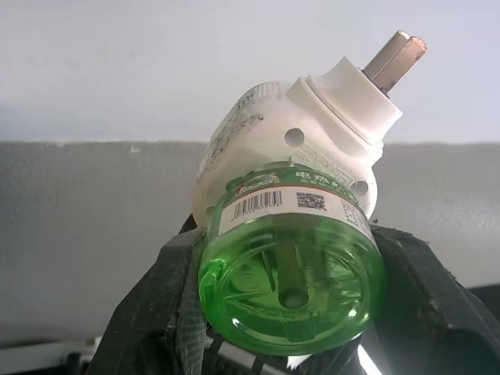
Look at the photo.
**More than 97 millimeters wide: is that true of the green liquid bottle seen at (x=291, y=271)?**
Nope

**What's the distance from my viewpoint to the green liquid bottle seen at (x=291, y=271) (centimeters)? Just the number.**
8

